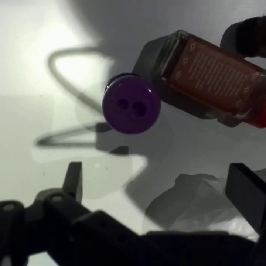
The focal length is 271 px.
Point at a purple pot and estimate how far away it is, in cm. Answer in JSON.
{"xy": [131, 104], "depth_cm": 20.5}
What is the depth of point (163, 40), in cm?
24.7
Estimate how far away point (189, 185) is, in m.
0.286
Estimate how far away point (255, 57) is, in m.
0.250
